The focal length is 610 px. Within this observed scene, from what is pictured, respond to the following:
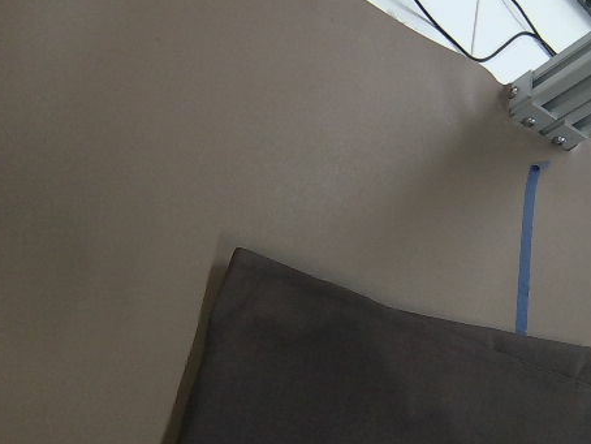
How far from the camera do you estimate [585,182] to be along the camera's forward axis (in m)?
0.474

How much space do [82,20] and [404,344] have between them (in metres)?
0.247

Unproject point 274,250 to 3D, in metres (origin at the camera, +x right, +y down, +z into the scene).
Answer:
(-0.012, 0.016, 0.330)

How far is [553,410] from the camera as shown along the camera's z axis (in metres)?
0.378

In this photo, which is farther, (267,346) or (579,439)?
(579,439)

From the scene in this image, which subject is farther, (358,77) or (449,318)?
(358,77)

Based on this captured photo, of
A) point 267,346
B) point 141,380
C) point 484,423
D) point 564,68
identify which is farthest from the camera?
point 564,68

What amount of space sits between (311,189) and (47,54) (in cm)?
15.3

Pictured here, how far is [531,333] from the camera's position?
0.395m

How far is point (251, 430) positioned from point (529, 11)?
24.61 inches

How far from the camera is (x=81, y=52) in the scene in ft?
1.049

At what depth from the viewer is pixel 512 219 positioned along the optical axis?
42.2cm

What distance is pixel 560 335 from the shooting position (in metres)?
0.406

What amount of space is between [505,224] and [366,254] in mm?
124

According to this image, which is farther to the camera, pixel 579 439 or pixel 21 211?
pixel 579 439

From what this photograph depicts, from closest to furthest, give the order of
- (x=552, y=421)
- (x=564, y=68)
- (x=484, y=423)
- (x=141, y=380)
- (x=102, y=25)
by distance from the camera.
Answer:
(x=141, y=380) → (x=102, y=25) → (x=484, y=423) → (x=552, y=421) → (x=564, y=68)

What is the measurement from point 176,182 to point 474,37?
451 mm

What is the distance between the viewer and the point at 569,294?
0.423 meters

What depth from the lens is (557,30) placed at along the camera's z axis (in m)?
0.725

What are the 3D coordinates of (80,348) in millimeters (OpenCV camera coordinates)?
(-94, 55, 271)

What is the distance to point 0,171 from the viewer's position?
0.283 m

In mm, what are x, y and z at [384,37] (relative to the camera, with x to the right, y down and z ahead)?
(63, -130, 426)

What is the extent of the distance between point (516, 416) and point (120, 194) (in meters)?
0.266
